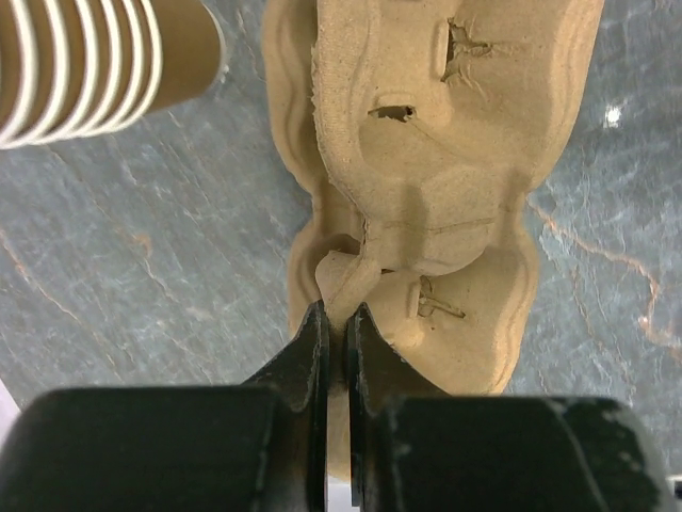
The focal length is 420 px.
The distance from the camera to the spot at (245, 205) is 316mm.
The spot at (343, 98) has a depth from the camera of 103mm.
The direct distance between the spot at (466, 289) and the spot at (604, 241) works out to 158mm.
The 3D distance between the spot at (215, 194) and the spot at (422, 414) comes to 310mm.
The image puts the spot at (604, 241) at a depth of 270mm.
